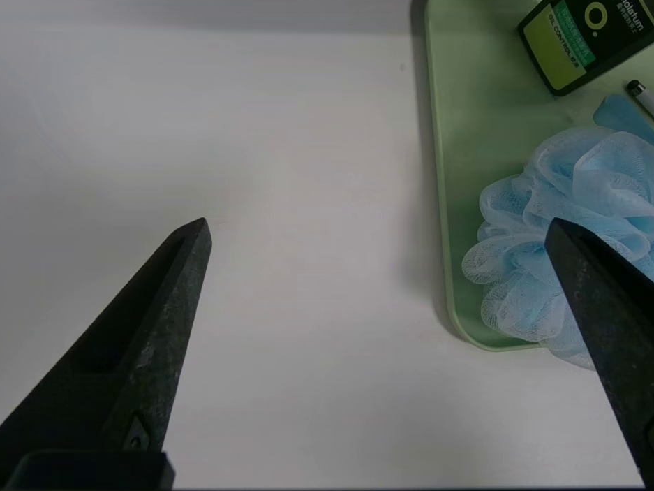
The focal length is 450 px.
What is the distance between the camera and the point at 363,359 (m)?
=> Looks like 0.298 m.
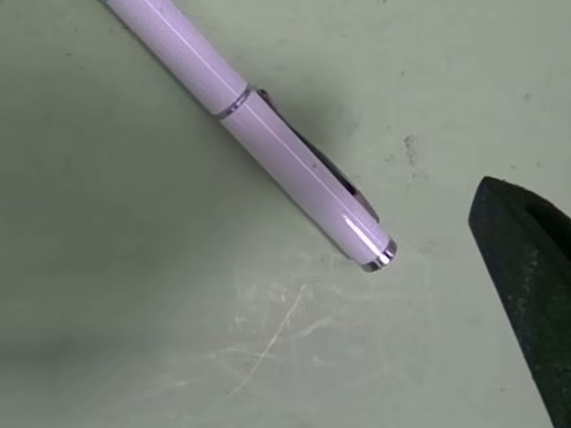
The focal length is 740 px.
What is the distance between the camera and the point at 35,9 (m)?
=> Looks like 0.135 m.
